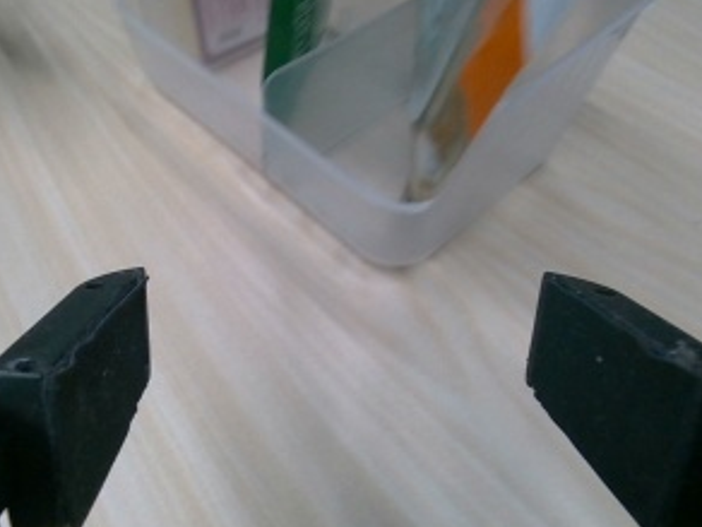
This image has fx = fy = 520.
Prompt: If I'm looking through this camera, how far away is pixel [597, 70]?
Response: 9.6 in

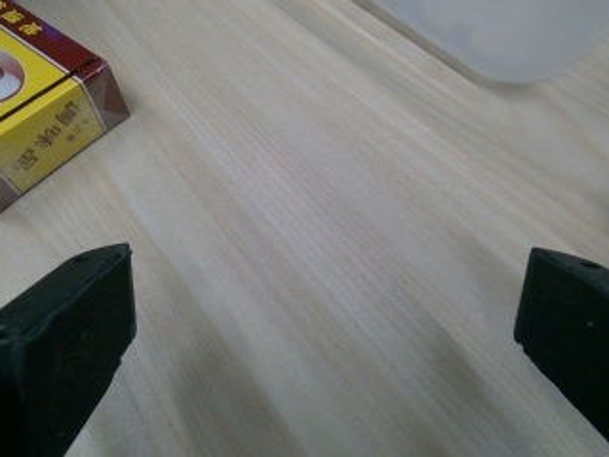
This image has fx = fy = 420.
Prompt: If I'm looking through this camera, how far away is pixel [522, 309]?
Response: 3.5 in

